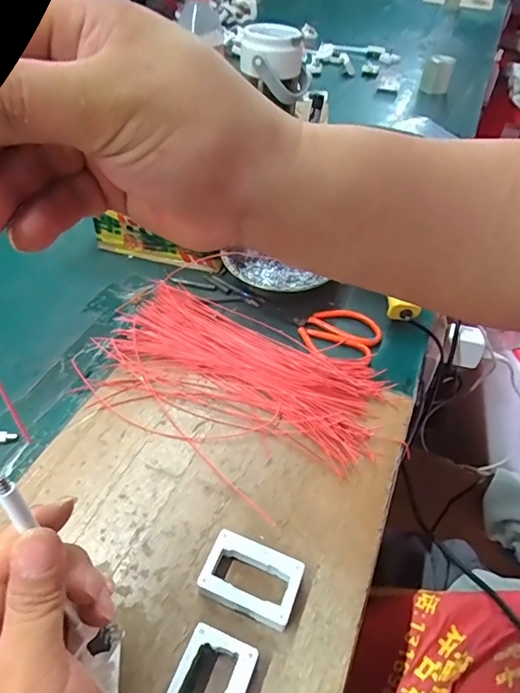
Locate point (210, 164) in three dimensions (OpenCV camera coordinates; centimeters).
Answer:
(-1.7, -6.2, 16.0)

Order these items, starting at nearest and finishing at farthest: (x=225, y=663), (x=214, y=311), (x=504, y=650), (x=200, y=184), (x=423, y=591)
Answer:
(x=200, y=184) → (x=225, y=663) → (x=504, y=650) → (x=423, y=591) → (x=214, y=311)

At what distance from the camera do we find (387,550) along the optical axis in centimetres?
44.5

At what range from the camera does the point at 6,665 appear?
0.605 ft

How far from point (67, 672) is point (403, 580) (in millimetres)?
320

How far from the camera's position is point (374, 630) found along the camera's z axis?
1.312 ft

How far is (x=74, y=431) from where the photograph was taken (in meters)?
0.384

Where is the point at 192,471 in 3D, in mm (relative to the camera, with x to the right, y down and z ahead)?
(-53, 97, 367)

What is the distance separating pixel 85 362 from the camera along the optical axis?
439 millimetres

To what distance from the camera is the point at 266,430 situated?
0.396 m

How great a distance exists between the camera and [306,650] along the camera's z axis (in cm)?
28.8

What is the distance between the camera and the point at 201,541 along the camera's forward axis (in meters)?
0.331

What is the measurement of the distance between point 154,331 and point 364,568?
0.908 ft

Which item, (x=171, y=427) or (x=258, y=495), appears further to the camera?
(x=171, y=427)

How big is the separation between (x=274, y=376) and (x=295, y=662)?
0.219 metres

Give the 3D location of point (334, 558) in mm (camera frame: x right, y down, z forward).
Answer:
(52, 147, 328)

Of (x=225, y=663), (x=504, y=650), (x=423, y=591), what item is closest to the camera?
(x=225, y=663)

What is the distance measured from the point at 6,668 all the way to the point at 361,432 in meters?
0.285

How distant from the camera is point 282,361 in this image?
443 mm

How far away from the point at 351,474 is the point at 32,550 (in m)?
0.241

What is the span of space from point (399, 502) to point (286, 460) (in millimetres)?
199

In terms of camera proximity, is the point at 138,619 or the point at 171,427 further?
the point at 171,427
